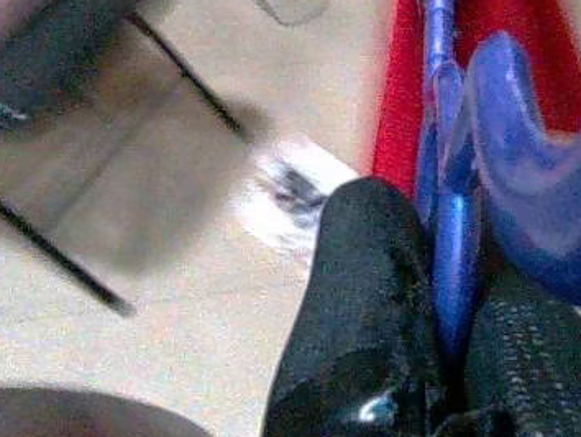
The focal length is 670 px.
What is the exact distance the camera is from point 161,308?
1.071 m

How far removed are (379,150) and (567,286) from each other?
6.2 cm

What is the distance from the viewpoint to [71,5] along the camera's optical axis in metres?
0.995

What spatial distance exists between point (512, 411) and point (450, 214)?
0.022 m

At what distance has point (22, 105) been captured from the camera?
0.880 m

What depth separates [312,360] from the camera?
0.063m

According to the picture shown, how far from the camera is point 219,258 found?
110.9 centimetres

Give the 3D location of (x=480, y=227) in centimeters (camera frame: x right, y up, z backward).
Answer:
(2.1, -0.1, -7.2)

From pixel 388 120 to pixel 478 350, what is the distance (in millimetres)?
60

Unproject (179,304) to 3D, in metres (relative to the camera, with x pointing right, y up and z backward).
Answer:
(-0.167, -0.130, -1.069)

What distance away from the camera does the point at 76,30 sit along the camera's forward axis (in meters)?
0.956

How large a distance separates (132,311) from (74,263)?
11.5 cm

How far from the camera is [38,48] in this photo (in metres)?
0.941

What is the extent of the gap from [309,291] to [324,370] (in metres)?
0.012

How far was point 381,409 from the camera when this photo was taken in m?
0.059

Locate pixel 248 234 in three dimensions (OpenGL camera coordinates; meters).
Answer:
(-0.067, -0.024, -1.130)

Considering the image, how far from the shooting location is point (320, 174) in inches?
45.75
